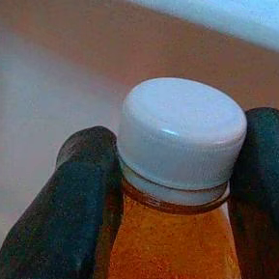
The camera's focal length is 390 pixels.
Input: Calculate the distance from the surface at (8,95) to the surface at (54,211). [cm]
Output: 20.1 centimeters.
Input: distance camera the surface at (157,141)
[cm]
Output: 7.7 centimeters.
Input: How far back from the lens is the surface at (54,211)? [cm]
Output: 6.4 centimeters.
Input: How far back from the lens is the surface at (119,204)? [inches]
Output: 3.3 inches.
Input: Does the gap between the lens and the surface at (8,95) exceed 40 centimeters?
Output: No.
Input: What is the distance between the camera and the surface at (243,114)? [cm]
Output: 8.7 centimeters.
